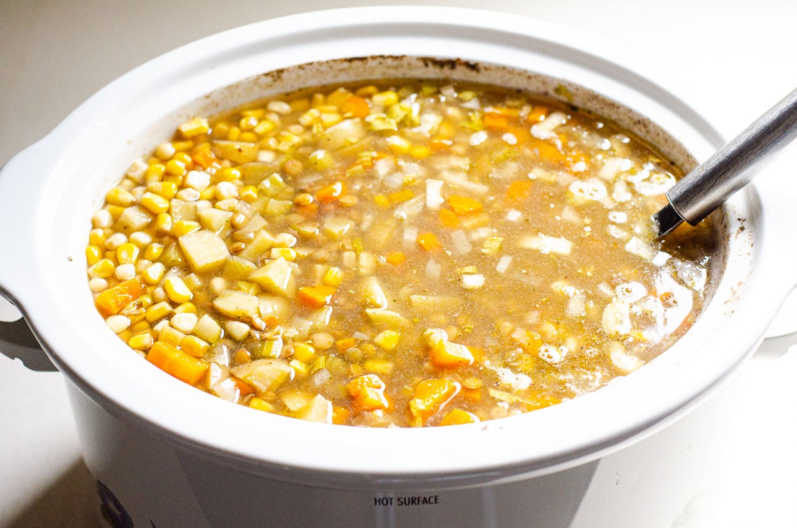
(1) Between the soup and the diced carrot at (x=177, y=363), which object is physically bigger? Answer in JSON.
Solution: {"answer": "soup"}
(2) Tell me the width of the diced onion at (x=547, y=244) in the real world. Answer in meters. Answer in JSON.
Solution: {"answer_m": 0.007}
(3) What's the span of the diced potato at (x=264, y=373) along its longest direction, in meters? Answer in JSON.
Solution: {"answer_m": 0.023}
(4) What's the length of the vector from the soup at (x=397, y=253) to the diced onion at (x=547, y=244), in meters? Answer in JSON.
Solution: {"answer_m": 0.062}
